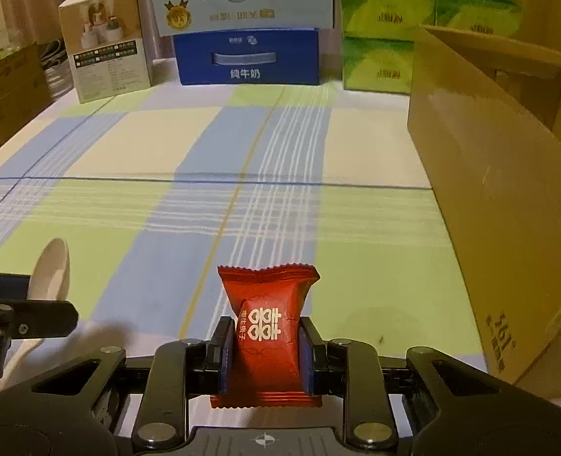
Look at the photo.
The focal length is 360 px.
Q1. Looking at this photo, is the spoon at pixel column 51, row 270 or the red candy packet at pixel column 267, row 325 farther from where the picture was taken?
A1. spoon

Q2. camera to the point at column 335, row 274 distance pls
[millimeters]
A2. 249

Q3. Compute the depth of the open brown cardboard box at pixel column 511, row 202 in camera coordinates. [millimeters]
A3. 164

